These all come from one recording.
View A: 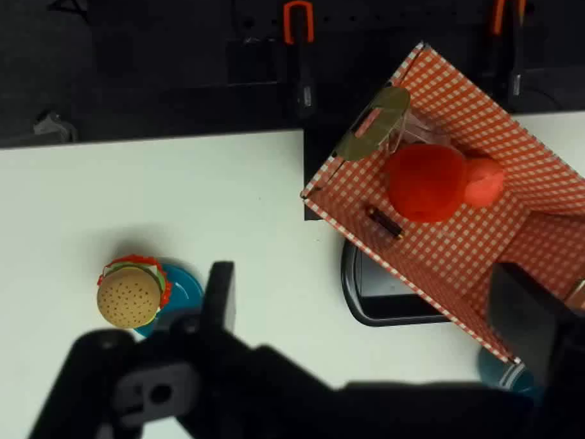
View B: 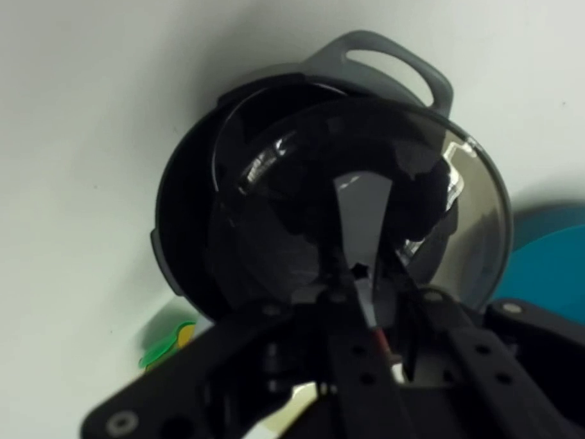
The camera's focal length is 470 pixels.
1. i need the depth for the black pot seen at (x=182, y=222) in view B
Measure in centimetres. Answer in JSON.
{"answer_cm": 19.2}
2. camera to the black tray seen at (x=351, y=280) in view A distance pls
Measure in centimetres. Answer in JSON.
{"answer_cm": 56.5}
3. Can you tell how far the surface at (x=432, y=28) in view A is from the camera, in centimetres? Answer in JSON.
{"answer_cm": 48.4}
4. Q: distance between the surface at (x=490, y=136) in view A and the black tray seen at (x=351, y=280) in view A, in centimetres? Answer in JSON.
{"answer_cm": 22.0}
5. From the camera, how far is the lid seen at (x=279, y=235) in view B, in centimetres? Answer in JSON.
{"answer_cm": 17.4}
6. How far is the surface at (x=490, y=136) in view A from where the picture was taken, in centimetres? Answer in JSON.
{"answer_cm": 47.6}
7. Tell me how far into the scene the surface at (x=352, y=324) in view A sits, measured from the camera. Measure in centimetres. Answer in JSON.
{"answer_cm": 60.8}
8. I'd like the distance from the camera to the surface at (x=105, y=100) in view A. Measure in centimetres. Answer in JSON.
{"answer_cm": 120.8}
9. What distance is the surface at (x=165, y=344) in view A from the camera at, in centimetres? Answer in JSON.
{"answer_cm": 11.1}
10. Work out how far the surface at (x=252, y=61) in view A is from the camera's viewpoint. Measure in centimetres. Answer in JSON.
{"answer_cm": 47.2}
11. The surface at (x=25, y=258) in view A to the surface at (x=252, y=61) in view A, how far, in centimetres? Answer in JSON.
{"answer_cm": 34.8}
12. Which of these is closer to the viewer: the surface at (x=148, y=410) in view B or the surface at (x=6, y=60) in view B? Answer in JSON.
{"answer": "surface at (x=148, y=410) in view B"}
